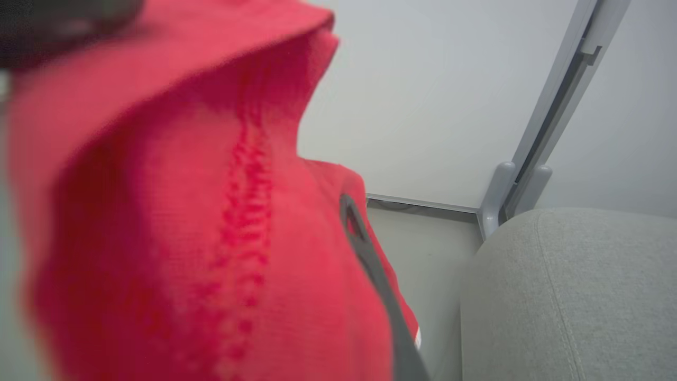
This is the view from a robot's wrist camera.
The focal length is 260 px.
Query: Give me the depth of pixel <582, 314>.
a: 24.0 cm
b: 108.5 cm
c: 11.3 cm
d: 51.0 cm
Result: a: 24.0 cm
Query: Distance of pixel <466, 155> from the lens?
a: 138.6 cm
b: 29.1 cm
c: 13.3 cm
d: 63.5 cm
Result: d: 63.5 cm
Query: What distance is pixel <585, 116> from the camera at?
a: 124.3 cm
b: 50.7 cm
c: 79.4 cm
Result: b: 50.7 cm
